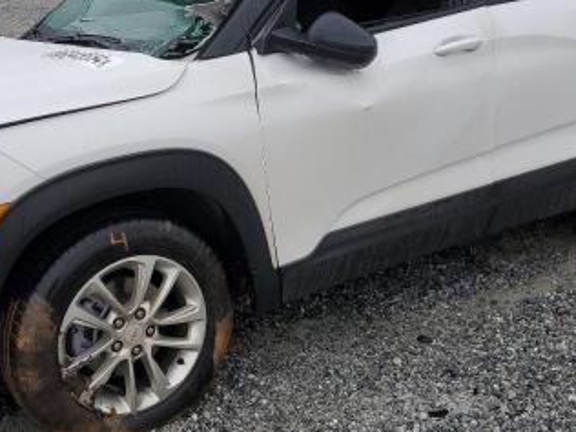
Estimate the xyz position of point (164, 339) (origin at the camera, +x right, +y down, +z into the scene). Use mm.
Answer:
(-410, 411, 3095)

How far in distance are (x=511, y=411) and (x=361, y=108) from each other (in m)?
1.16

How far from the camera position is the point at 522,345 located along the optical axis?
3.74 meters

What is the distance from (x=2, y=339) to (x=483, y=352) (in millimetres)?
1853

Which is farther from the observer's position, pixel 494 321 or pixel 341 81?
pixel 494 321

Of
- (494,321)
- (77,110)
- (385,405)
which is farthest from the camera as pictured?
(494,321)

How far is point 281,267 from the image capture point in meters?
3.26

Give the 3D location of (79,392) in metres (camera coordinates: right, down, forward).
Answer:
(-0.66, 0.56, 2.94)

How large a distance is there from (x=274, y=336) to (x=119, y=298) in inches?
40.2

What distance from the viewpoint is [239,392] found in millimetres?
3421

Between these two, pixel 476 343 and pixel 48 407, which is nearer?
pixel 48 407

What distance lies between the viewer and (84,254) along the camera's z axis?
2.82m

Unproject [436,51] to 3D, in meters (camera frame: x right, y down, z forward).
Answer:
(0.56, -0.62, 3.50)

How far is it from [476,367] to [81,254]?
1.60 meters

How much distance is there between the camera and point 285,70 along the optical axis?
3164mm

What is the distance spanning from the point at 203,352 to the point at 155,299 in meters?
0.29

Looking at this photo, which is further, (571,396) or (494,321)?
(494,321)

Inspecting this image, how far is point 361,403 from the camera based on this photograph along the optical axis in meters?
3.33

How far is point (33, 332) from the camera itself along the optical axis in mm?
2774

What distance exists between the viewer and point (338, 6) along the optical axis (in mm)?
4006

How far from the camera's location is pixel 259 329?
3.93 m

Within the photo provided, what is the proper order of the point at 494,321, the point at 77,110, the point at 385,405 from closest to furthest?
1. the point at 77,110
2. the point at 385,405
3. the point at 494,321

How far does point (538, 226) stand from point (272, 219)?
7.56ft
